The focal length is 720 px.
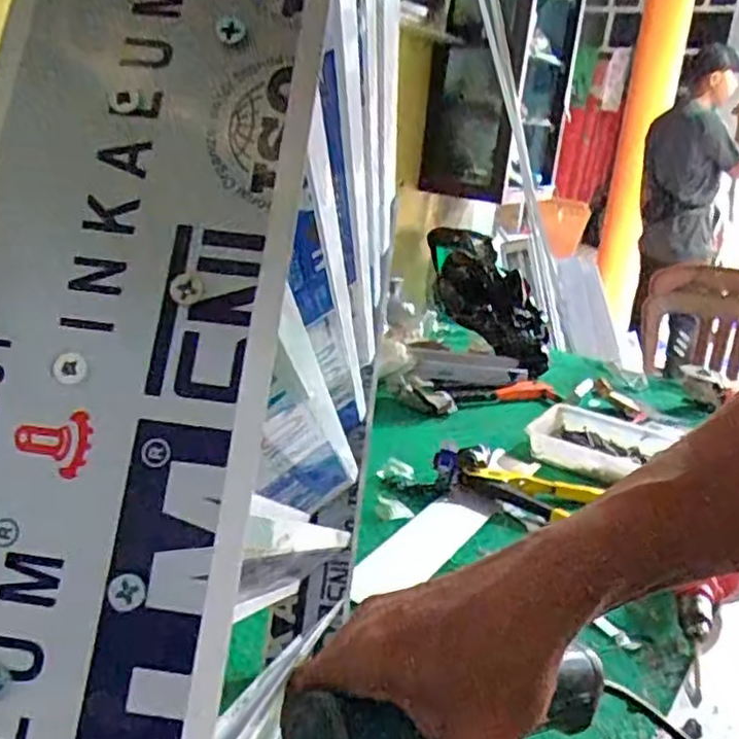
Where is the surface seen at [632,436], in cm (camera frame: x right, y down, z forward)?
(45.7, 11.7, 124.1)

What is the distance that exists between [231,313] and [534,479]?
1000 millimetres

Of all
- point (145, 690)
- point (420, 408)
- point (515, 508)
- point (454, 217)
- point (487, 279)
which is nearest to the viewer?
point (145, 690)

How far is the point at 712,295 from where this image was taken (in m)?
1.854

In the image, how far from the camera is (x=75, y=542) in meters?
0.142

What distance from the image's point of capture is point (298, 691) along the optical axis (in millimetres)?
314

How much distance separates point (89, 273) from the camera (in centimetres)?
15.3

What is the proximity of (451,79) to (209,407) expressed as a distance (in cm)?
232.0

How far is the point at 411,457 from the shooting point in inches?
49.69

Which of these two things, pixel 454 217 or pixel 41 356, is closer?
pixel 41 356

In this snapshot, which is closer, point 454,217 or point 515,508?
point 515,508

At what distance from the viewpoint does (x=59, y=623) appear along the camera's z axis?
139mm

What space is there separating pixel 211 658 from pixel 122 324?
0.069 metres

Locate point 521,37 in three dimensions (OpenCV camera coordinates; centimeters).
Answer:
(47.0, -102.6, 221.5)

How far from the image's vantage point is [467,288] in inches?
63.24

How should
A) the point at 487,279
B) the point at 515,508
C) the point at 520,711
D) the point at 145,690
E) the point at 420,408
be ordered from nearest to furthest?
the point at 145,690, the point at 520,711, the point at 515,508, the point at 420,408, the point at 487,279

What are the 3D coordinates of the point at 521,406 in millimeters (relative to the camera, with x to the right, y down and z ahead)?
(304, 73, 1431)

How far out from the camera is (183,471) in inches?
5.67

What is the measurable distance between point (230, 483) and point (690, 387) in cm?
157.9

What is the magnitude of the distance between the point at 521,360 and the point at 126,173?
1491mm

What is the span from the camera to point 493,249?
2.257 meters

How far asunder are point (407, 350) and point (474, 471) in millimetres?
497

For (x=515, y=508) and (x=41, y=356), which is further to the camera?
(x=515, y=508)
